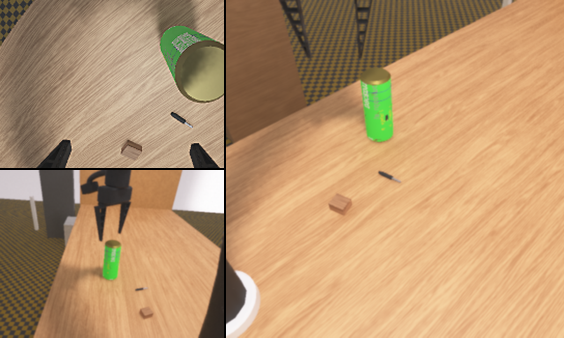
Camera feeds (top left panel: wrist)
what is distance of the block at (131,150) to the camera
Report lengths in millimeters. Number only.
324
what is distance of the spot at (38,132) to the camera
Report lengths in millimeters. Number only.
356
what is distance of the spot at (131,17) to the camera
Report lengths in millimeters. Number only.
265
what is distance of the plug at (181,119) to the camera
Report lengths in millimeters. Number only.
302
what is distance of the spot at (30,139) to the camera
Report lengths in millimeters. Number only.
366
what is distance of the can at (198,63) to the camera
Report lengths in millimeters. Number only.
143
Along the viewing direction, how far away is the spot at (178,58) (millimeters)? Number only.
148
